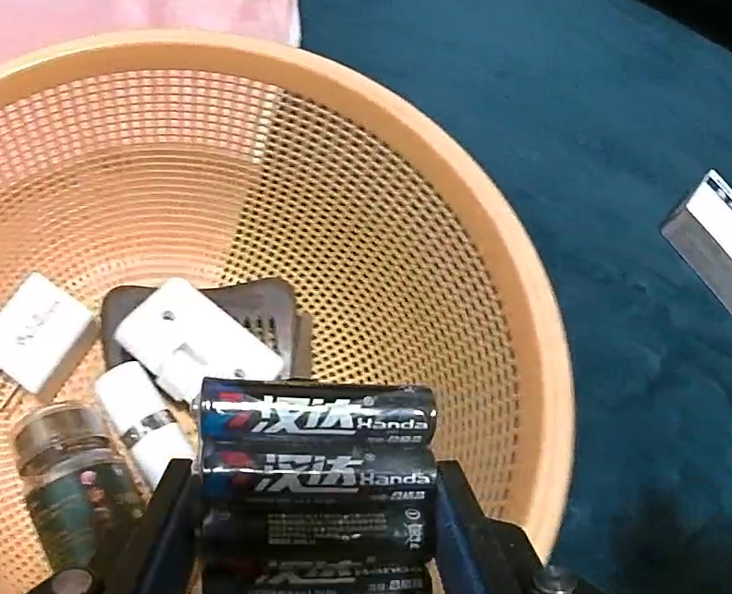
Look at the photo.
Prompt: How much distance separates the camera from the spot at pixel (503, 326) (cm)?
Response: Around 19.5 cm.

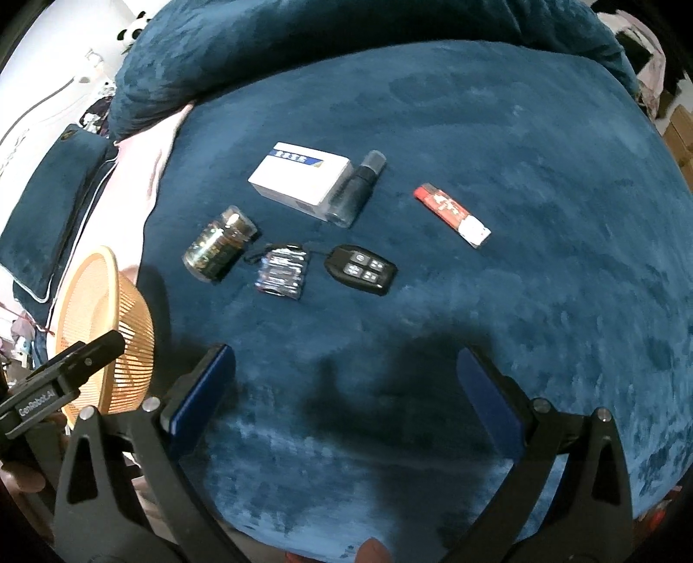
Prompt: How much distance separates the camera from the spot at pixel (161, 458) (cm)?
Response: Around 4.4 cm.

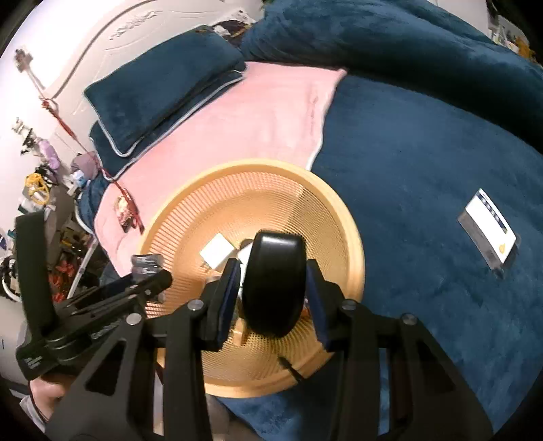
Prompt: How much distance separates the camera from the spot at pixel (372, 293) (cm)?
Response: Around 22.5 cm.

